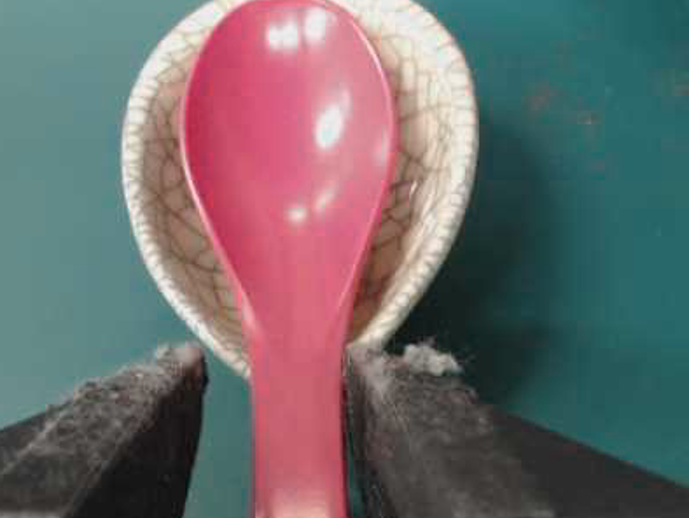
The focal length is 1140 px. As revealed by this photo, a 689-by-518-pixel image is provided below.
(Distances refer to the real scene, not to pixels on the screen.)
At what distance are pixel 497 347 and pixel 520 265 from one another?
0.018 m

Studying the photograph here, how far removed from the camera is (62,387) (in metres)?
0.203

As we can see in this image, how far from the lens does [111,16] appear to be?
264 millimetres

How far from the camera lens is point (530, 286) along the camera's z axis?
0.680 feet

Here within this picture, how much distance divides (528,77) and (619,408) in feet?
0.260

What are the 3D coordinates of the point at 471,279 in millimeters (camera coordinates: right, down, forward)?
(23, 4, 209)

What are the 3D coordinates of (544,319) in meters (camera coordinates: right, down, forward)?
(0.035, 0.011, 0.203)

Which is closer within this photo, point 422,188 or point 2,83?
point 422,188

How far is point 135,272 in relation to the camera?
218 mm

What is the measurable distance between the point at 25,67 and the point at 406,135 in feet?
0.318

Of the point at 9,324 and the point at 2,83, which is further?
the point at 2,83

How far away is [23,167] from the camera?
238 millimetres

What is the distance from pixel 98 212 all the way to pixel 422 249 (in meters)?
0.073

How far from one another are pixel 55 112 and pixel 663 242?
0.129m

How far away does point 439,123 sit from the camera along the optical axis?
0.204 meters

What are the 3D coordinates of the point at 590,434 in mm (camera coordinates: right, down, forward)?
(41, 29, 188)

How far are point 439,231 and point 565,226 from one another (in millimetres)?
36

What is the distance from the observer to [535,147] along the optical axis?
0.227 metres

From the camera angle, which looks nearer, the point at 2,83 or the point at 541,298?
the point at 541,298

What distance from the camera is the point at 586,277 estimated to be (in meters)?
0.207

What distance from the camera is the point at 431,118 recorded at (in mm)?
207
